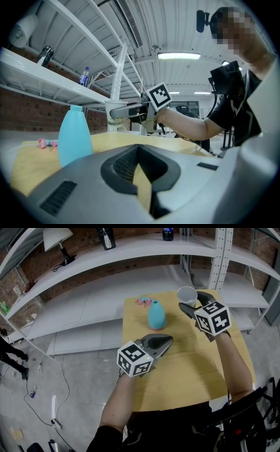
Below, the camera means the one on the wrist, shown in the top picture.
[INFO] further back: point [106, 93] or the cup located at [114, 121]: Point [106, 93].
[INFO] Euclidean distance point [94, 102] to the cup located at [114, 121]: 52.6 centimetres.
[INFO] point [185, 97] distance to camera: 447.0 centimetres.
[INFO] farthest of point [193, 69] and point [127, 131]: Point [193, 69].
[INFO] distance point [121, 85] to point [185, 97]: 515.3 centimetres.
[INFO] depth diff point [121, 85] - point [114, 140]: 71.3 centimetres.
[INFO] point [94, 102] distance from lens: 56.9 centimetres.
